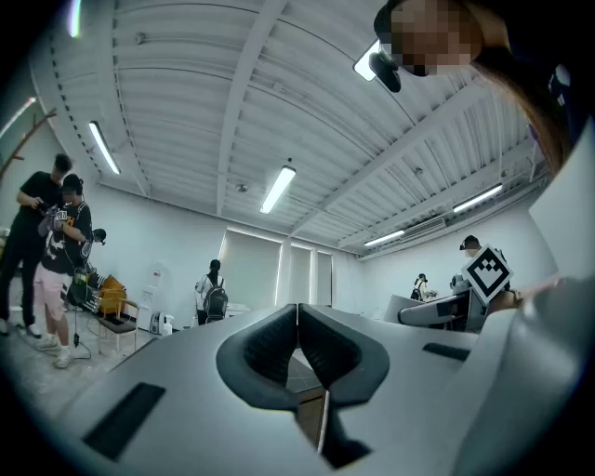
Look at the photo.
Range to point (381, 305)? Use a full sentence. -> Measured from the camera, point (381, 305) is 463.3cm away.
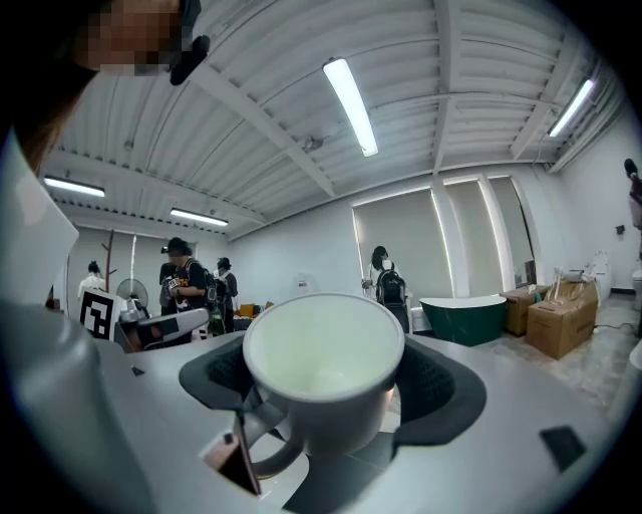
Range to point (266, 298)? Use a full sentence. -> Measured from the camera, point (266, 298) is 427.7cm away.
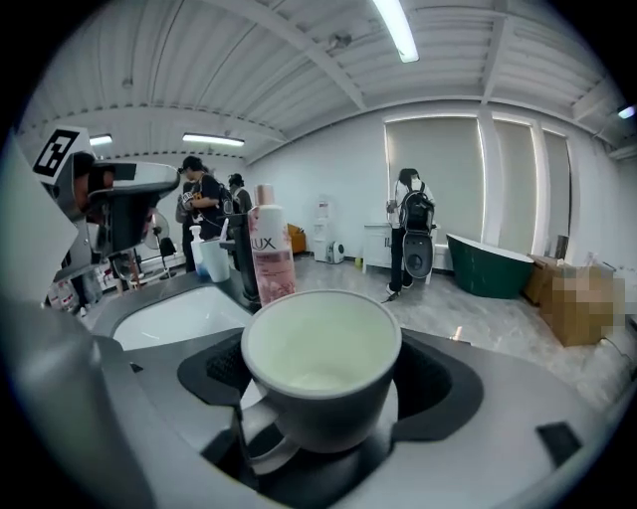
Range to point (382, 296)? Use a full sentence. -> Measured from the camera, point (382, 296) is 193.9cm away.
